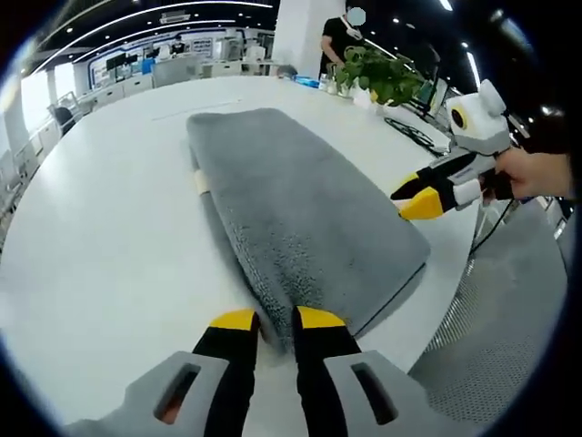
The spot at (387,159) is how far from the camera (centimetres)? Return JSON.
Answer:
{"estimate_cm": 32.5}
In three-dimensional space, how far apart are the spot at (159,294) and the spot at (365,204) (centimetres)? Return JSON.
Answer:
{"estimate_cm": 20.0}
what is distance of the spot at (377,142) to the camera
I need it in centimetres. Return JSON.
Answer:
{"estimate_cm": 37.9}
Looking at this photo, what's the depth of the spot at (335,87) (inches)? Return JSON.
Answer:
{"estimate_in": 27.1}
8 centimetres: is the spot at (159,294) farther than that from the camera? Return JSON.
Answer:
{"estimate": true}
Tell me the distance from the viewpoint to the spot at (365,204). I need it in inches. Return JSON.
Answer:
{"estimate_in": 7.1}
